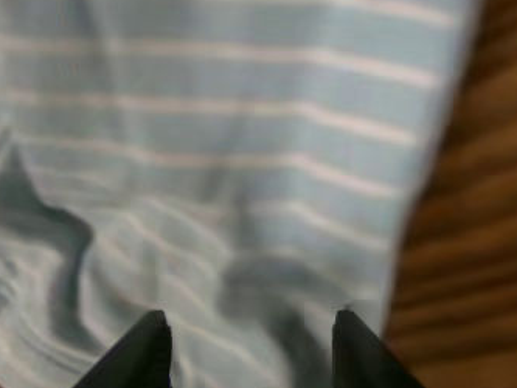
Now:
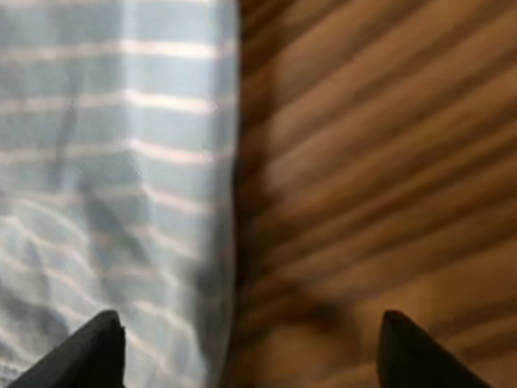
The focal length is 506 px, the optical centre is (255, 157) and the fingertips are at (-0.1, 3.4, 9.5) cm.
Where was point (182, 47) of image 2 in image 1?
[392, 68]
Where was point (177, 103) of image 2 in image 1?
[368, 127]
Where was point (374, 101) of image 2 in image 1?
out of view
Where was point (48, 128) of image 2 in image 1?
[213, 132]
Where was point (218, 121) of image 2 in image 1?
[413, 155]
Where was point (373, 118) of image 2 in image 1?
out of view
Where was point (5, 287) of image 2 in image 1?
[111, 285]
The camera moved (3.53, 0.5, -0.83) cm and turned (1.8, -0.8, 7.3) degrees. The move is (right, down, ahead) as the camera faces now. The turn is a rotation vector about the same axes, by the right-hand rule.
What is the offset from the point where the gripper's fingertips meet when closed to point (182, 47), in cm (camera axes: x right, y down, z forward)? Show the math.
Match in image 1: (392, 68)
Lens distortion: small
With the camera's turn undone = (392, 68) rotated by (-1.8, 0.8, -7.3) degrees = (387, 67)
Shift in x = 387 − 182 = 205 px
Pixels from centre = 387 − 255 = 132 px
Depth = (focal length × move right − pixels from centre × move ahead) ÷ shift = (506 × 3.53 − 132 × (-0.83)) ÷ 205 = (1786.18 − (-109.56)) ÷ 205 = 1895.74 ÷ 205 = 9.2 cm
Right of the camera = (x − centre x) × depth ÷ focal length = (182 − 255) × 9.2 ÷ 506 = -1.3 cm
Down from the camera = (y − centre y) × depth ÷ focal length = (47 − 157) × 9.2 ÷ 506 = -2.0 cm
From the fingertips = (right, down, depth) − fingertips = (-1.3, -2.0, 9.2) − (-0.1, 3.4, 9.5) = (-1.2, -5.4, -0.3) cm
Between the fingers? no
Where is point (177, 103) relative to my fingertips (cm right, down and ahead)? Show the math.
Match in image 1: (368, 127)
Lens distortion: small
With the camera's turn undone = (368, 127) rotated by (-1.8, 0.8, -7.3) degrees = (371, 128)
Shift in x = 371 − 177 = 194 px
Pixels from centre = 371 − 255 = 116 px
Depth = (focal length × move right − pixels from centre × move ahead) ÷ shift = (506 × 3.53 − 116 × (-0.83)) ÷ 194 = (1786.18 − (-96.28)) ÷ 194 = 1882.46 ÷ 194 = 9.7 cm
Right of the camera = (x − centre x) × depth ÷ focal length = (177 − 255) × 9.7 ÷ 506 = -1.5 cm
Down from the camera = (y − centre y) × depth ÷ focal length = (103 − 157) × 9.7 ÷ 506 = -1.0 cm
From the fingertips = (right, down, depth) − fingertips = (-1.5, -1.0, 9.7) − (-0.1, 3.4, 9.5) = (-1.4, -4.4, 0.2) cm
Between the fingers? no
